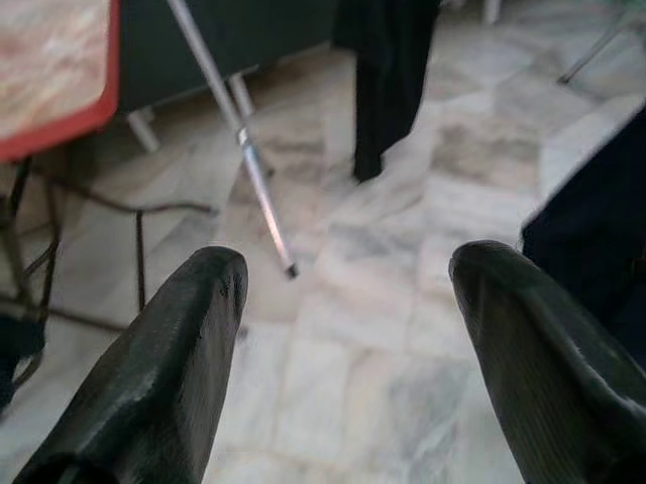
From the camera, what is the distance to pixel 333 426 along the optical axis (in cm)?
85.0

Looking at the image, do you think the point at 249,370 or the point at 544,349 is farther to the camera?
the point at 249,370

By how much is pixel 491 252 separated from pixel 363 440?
0.839m

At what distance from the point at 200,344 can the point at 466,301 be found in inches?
2.46

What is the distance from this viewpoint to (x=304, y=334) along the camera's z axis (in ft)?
3.204

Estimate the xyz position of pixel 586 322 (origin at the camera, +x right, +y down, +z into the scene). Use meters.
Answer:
(0.041, 0.013, 0.064)

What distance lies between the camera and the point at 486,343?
0.087 metres

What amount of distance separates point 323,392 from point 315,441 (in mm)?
98

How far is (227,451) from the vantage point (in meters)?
0.856

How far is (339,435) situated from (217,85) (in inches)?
30.55

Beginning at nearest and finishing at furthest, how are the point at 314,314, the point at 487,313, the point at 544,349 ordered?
1. the point at 544,349
2. the point at 487,313
3. the point at 314,314

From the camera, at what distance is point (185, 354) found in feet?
0.197

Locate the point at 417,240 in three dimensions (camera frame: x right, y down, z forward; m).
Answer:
(0.237, -0.003, 1.082)

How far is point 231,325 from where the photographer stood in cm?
9.3

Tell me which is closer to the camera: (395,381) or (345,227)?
(395,381)

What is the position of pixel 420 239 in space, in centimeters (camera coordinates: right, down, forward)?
(24.5, -0.5, 108.2)

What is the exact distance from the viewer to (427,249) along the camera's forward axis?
1.059m

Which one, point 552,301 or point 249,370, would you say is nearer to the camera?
point 552,301

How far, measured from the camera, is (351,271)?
1.058m

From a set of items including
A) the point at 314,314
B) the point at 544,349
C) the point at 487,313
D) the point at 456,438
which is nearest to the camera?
the point at 544,349

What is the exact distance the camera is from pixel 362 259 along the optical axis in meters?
1.076

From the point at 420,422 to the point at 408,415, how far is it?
0.027m
